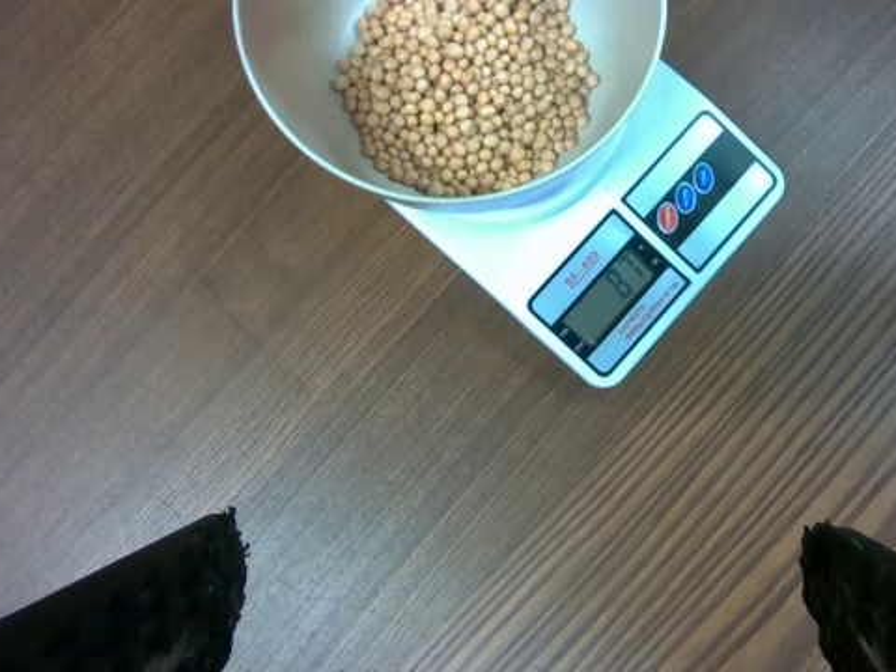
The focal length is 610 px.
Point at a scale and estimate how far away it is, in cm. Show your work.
Position in the image: (605, 254)
Endpoints: (499, 301), (694, 87)
Size in pixels = sqrt((694 - 499)^2 + (301 - 87)^2) = 290 px
Actual size: about 15.1 cm
Distance from the camera = focal length * actual size / size in pixels = 610 * 15.1 / 290 = 31.8 cm
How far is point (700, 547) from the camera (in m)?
0.311
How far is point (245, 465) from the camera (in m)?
0.313
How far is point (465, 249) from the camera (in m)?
0.303
